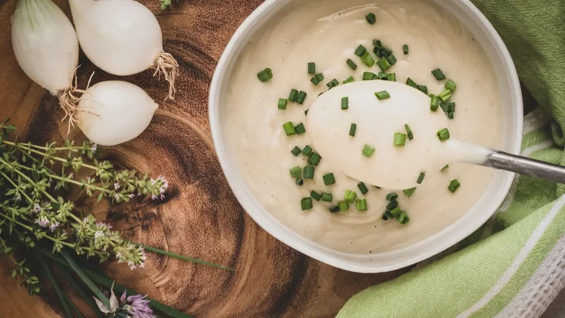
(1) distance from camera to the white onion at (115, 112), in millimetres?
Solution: Close to 376 mm.
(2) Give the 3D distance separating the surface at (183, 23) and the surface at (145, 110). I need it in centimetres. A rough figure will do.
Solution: About 5 cm, straight-line.
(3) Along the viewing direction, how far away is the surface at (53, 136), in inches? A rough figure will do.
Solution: I'd say 15 in.
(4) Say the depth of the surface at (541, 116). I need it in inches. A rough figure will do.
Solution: 15 in or so.
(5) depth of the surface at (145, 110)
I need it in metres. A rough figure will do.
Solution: Estimated at 0.38 m.
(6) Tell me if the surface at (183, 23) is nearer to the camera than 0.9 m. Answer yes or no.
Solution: yes
